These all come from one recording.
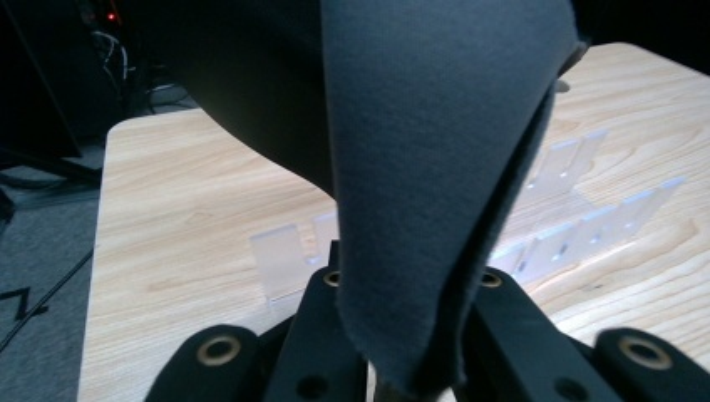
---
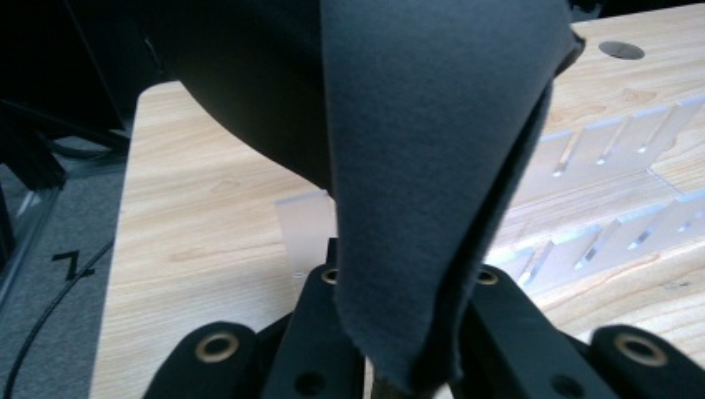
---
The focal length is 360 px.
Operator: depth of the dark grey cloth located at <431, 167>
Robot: 0.055 metres
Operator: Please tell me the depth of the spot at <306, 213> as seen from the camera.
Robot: 0.191 metres
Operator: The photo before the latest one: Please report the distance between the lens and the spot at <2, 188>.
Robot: 1.177 metres
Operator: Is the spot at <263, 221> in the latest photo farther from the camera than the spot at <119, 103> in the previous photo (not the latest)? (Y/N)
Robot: N
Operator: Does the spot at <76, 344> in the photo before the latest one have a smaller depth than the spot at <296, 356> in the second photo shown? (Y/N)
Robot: N
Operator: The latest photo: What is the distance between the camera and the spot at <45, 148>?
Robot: 1.109 metres
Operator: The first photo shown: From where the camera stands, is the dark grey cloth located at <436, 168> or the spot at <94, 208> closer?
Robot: The dark grey cloth located at <436, 168>
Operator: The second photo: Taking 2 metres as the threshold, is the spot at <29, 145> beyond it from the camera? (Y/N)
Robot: N
